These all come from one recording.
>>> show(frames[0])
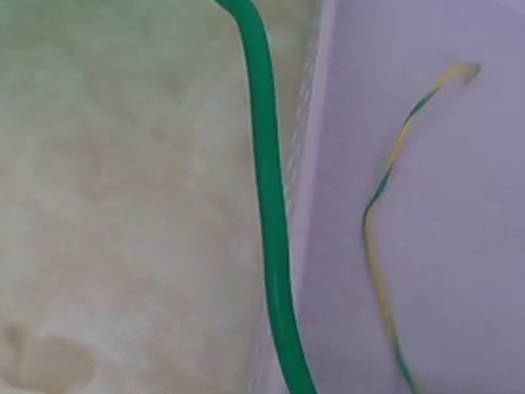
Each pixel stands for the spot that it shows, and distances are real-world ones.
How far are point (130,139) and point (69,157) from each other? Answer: 2.9 cm.
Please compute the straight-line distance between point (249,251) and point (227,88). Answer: 8.8 cm.
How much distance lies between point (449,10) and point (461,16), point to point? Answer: 0.8 cm.
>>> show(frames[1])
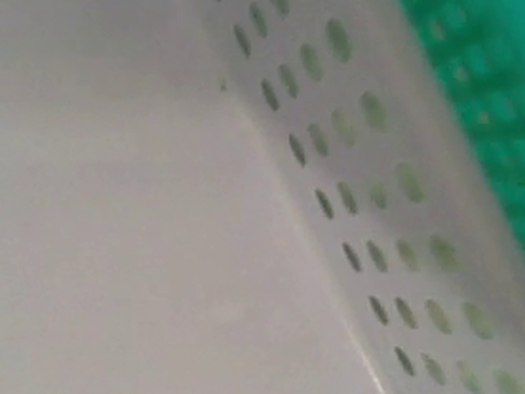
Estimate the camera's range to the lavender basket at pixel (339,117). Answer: 15.5 cm.
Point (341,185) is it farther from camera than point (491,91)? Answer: Yes.
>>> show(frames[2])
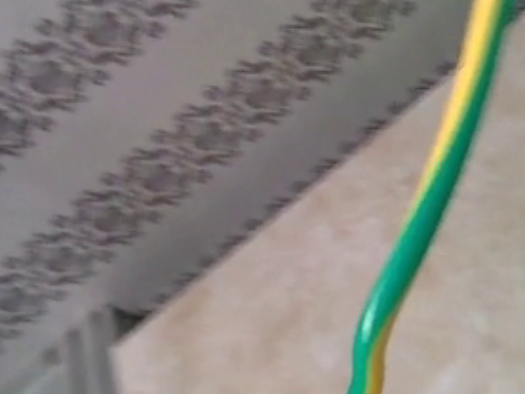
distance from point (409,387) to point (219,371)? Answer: 17.1 cm.
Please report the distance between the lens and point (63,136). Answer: 64.1 cm.
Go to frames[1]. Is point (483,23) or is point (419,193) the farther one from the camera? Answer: Point (419,193).
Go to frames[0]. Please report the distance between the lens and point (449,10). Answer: 44.9 cm.
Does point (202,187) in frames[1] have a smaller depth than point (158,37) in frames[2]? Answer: Yes.
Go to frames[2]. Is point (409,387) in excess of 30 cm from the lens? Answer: Yes.
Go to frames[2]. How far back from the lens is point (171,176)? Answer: 68.7 cm.
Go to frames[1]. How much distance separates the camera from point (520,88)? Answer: 11.2 cm.
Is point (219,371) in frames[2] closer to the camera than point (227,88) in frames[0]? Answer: No.
